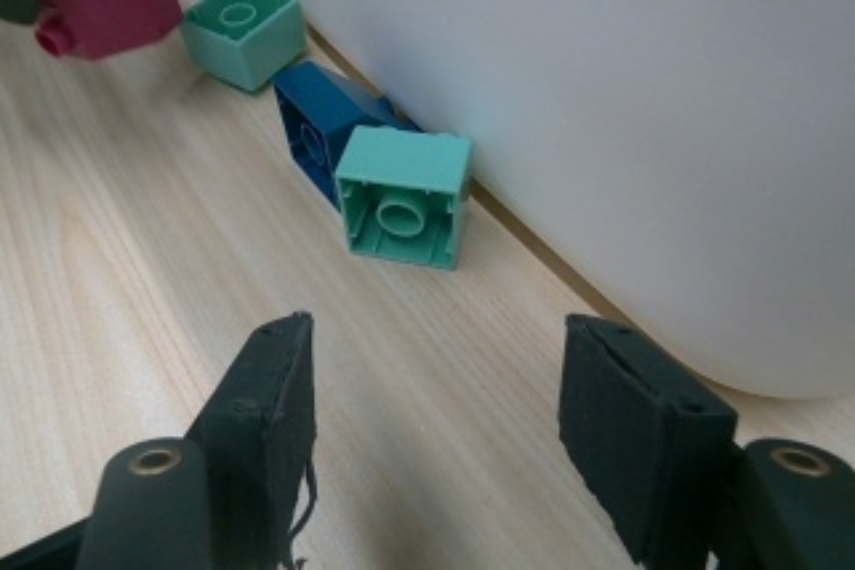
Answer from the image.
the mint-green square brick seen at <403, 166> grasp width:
3 centimeters.
